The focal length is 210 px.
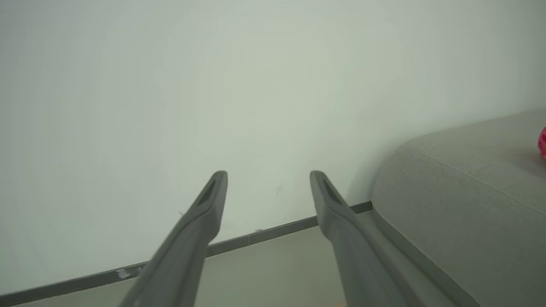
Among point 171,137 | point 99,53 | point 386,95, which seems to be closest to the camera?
point 99,53

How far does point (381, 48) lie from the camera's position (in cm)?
48.4

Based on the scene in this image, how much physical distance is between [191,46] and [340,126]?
0.393 meters

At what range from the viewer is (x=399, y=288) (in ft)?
0.169

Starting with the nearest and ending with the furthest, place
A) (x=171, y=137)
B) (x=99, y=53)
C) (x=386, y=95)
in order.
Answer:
1. (x=99, y=53)
2. (x=171, y=137)
3. (x=386, y=95)

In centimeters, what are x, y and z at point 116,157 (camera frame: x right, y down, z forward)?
(-31.1, 1.9, 41.2)

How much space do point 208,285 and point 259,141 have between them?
39.8cm

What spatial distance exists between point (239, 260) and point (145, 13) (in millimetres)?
614

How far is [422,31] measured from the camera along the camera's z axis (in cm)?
49.4

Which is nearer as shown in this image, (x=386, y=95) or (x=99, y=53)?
(x=99, y=53)

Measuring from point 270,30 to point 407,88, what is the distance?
41.5cm

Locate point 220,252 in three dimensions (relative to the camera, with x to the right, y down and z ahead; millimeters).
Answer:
(-153, 312, 616)

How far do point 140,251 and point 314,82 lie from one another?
0.609 metres

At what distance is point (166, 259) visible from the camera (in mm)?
59

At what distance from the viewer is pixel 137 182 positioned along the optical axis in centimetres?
45.0

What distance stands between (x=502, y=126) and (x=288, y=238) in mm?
702

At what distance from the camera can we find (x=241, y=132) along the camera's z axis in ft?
1.557

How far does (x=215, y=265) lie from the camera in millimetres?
585

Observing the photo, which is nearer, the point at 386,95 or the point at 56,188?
the point at 56,188

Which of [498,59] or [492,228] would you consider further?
[498,59]

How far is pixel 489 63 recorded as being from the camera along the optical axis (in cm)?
61.4

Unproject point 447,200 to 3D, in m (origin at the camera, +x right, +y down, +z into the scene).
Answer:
(0.369, 0.111, 0.427)

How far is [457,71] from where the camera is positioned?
0.591m
